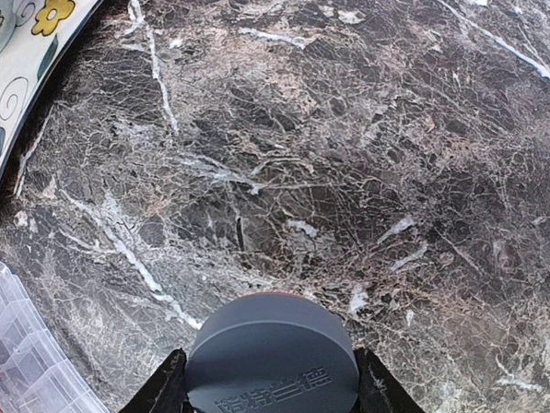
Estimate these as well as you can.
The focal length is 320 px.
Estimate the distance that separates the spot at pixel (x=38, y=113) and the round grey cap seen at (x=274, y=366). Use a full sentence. Going straight from the spot at pixel (x=38, y=113) to the round grey cap seen at (x=274, y=366) covers 22.8 centimeters.
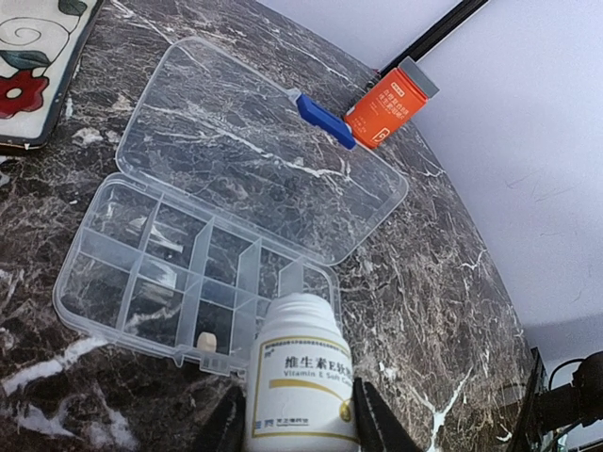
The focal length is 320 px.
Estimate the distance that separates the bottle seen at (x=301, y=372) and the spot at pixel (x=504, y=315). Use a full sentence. Going straight from the bottle seen at (x=301, y=372) to the spot at pixel (x=504, y=315) covers 48.1 centimeters.
